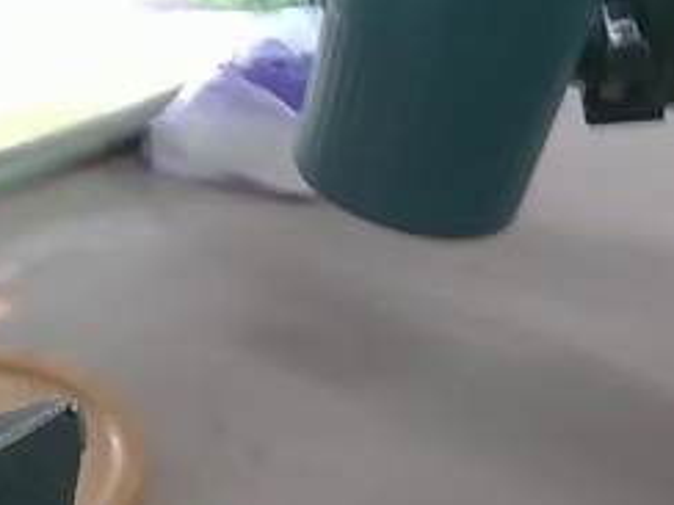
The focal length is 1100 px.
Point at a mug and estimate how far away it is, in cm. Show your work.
Pixel: (448, 48)
Opposite edges: (328, 10), (563, 88)
Size in pixels = √((563 − 328)² + (88 − 10)²) = 248 px
Actual size ≈ 7.9 cm
Depth = focal length × actual size / size in pixels = 1100 × 7.9 / 248 = 35.0 cm
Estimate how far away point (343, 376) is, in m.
0.38
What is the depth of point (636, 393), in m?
0.39
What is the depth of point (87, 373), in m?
0.37
